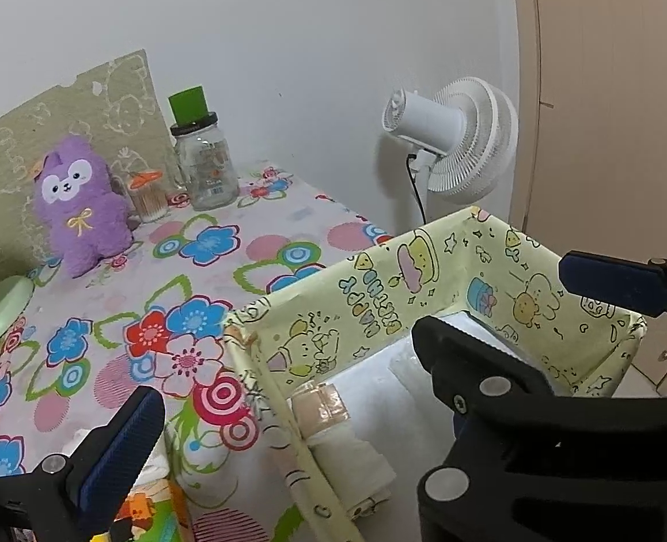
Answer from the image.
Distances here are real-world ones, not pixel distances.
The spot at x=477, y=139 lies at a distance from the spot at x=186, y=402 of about 65cm.
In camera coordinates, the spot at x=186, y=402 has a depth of 25cm.
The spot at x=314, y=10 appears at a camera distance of 56cm.
